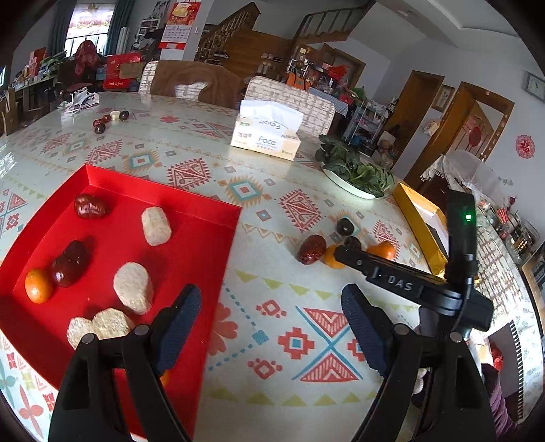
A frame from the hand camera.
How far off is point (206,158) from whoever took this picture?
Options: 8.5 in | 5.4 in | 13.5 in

13.5 in

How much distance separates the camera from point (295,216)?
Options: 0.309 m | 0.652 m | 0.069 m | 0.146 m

0.309 m

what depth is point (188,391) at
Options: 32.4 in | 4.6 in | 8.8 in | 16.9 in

4.6 in

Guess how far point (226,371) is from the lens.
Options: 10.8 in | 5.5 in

5.5 in

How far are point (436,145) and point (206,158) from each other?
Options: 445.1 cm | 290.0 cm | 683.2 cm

290.0 cm

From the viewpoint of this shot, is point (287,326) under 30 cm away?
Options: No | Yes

Yes

